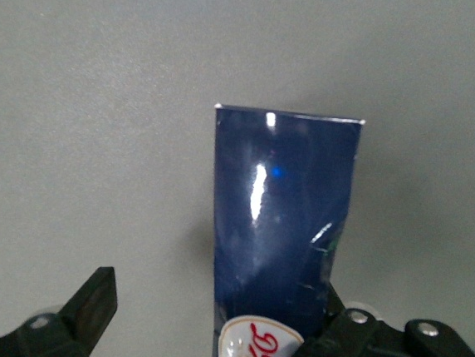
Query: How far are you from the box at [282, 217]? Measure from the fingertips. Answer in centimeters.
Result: Approximately 7.7 centimeters
